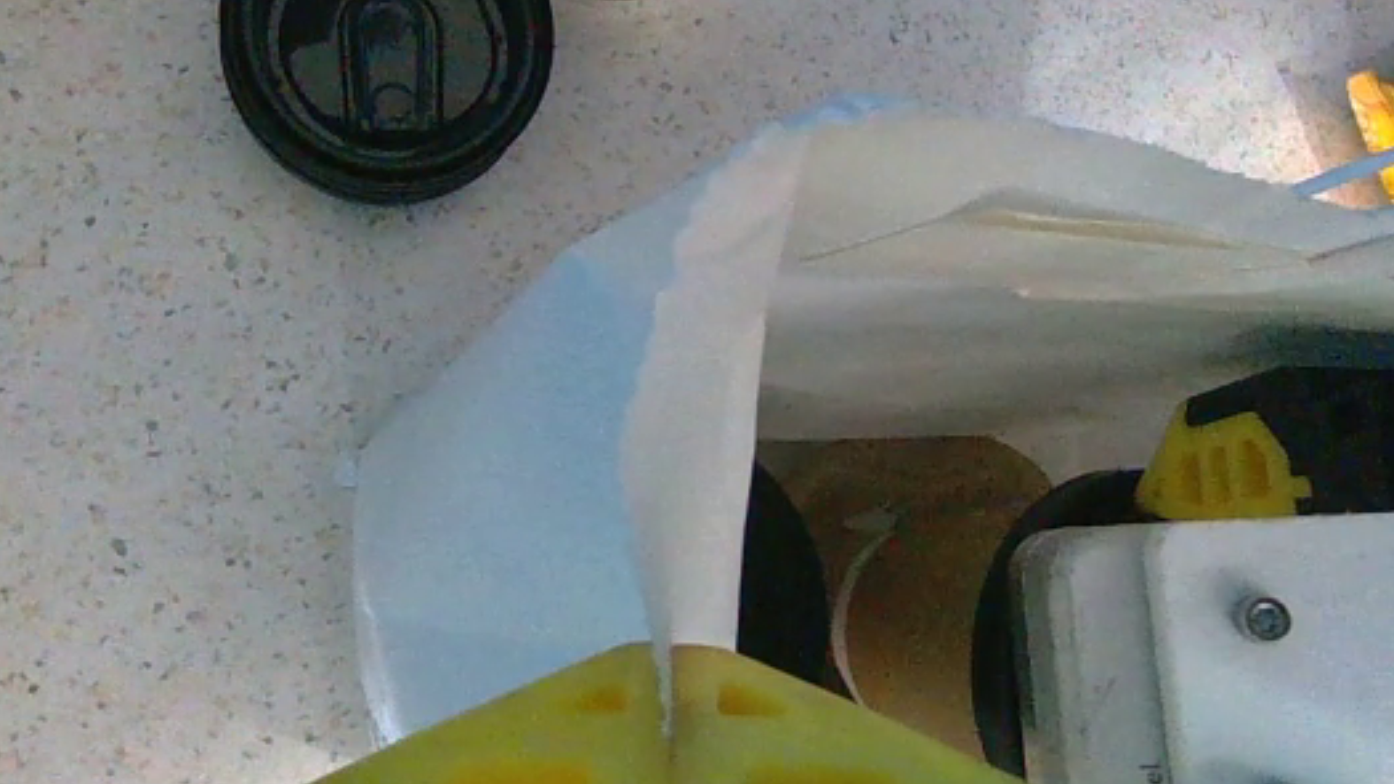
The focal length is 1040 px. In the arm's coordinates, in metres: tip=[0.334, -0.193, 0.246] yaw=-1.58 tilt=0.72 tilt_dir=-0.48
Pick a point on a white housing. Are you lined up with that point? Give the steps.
White housing: at (1320, 729)
Spot straight below the gripper: (381, 554)
Gap right in the image ≈ 0.074 m
Gap up in the image ≈ -0.006 m
Image right, in the arm's axes = (cos(yaw), sin(yaw)) = (cos(-1.58), sin(-1.58)) = (-0.009, -1.000)
Image up, in the arm's axes = (-sin(yaw), cos(yaw)) = (1.000, -0.009)
Move = gap right × image right + gap up × image up = 0.074 × (-0.009, -1.000) + (-0.006) × (1.000, -0.009) = (-0.007, -0.074) m
Target = tip + move = (0.334, -0.193) + (-0.007, -0.074) = (0.327, -0.267) m
Distance to move = √((-0.007)² + (-0.074)²) = 0.074 m
Lined up (within 0.02 m)? 0.074 ≥ 0.02, so no
